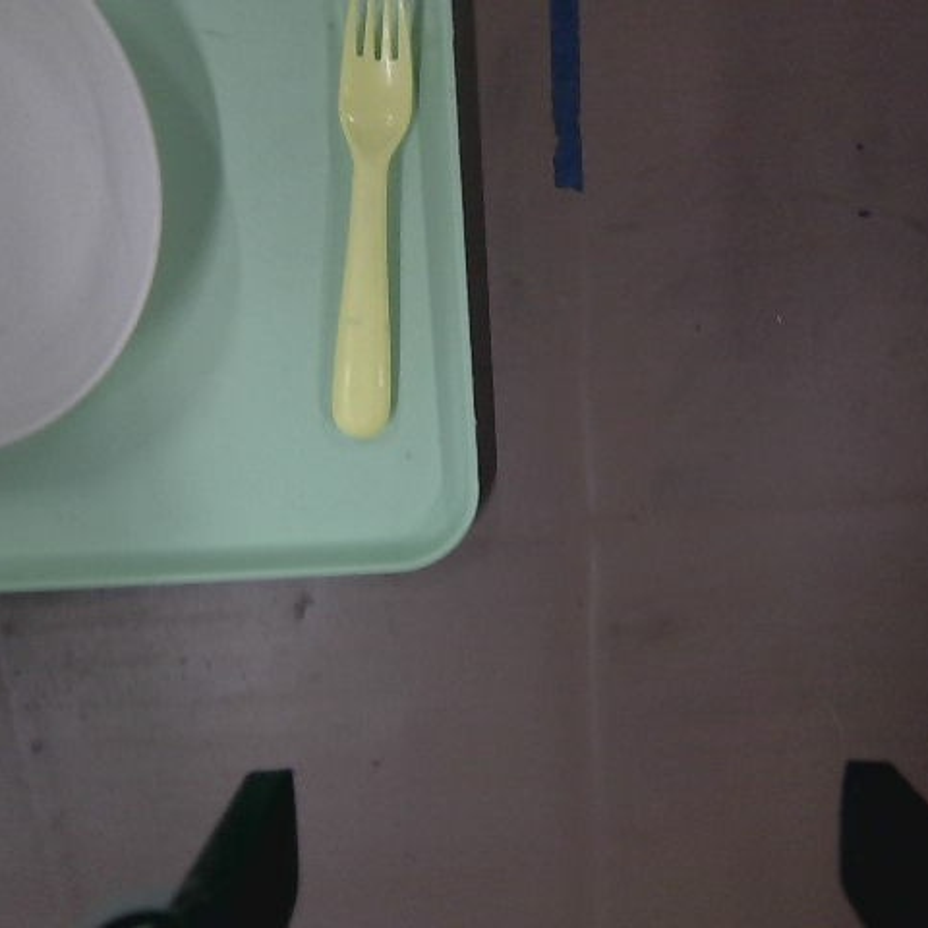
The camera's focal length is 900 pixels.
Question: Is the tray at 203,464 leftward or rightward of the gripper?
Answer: left

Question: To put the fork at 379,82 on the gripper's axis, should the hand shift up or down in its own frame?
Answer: up

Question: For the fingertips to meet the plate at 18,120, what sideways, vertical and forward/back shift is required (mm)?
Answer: left 180 mm / up 162 mm / forward 166 mm

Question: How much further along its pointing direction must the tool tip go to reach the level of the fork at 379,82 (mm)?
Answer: roughly 164 mm

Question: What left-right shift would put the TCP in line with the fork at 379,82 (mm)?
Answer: left 53 mm

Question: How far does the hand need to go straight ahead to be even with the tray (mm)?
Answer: roughly 193 mm

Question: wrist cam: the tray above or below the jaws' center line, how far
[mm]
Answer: up 39 mm

